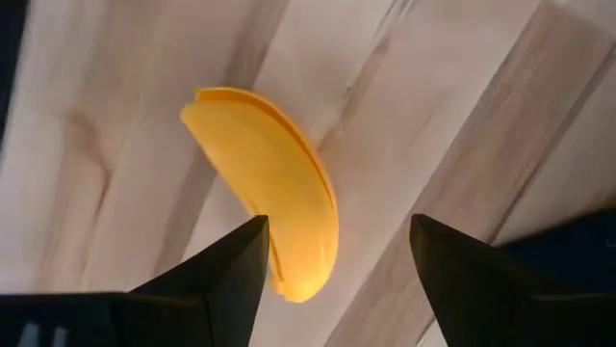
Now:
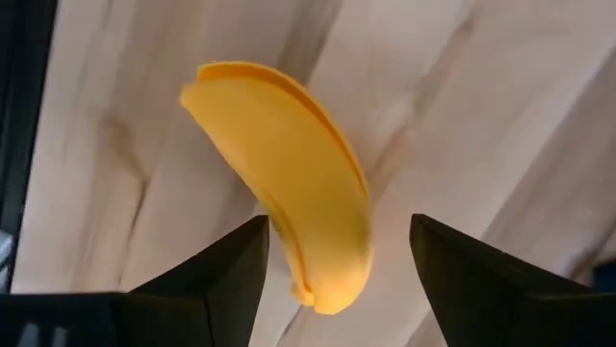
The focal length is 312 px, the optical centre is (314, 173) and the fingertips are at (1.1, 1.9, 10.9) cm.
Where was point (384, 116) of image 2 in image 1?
[318, 118]
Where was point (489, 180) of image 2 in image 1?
[407, 175]
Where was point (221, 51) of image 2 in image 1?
[176, 57]
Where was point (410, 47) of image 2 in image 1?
[337, 62]
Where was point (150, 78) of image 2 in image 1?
[114, 79]
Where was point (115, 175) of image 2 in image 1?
[80, 168]
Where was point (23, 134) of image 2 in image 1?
out of view
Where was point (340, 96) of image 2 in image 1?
[280, 100]
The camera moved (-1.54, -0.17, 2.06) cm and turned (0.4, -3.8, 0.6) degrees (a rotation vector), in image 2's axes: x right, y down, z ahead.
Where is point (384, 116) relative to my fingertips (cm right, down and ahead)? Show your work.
Same point in image 1: (318, 118)
Lens distortion: small
Without the rotation = (318, 118) rotated by (-0.4, 3.8, -0.6) degrees = (338, 120)
Disparity in x = 338 − 384 = -46 px
Pixels from centre = 338 − 314 = 24 px
Depth = (focal length × move right − pixels from centre × move ahead) / disparity = (312 × (-1.54) − 24 × 2.06) / (-46) = (-480.48 − 49.44) / (-46) = -529.92 / (-46) = 11.5 cm
Right of the camera = (x − centre x) × depth / focal length = (384 − 314) × 11.5 / 312 = 2.6 cm
Down from the camera = (y − centre y) × depth / focal length = (116 − 173) × 11.5 / 312 = -2.1 cm
Offset = (right, down, depth) − fingertips = (2.6, -2.1, 11.5) − (1.1, 1.9, 10.9) = (1.5, -4.0, 0.6) cm
Is that point where the fingertips would close? no
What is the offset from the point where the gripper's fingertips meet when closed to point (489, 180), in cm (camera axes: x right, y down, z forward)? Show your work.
Same point in image 1: (407, 175)
Lens distortion: small
Without the rotation = (407, 175) rotated by (-0.4, 3.8, -0.6) degrees = (430, 176)
Disparity in x = 430 − 489 = -59 px
Pixels from centre = 430 − 314 = 116 px
Depth = (focal length × move right − pixels from centre × move ahead) / disparity = (312 × (-1.54) − 116 × 2.06) / (-59) = (-480.48 − 238.96) / (-59) = -719.44 / (-59) = 12.2 cm
Right of the camera = (x − centre x) × depth / focal length = (489 − 314) × 12.2 / 312 = 6.8 cm
Down from the camera = (y − centre y) × depth / focal length = (180 − 173) × 12.2 / 312 = 0.3 cm
Offset = (right, down, depth) − fingertips = (6.8, 0.3, 12.2) − (1.1, 1.9, 10.9) = (5.7, -1.6, 1.3) cm
Is that point where the fingertips would close? no
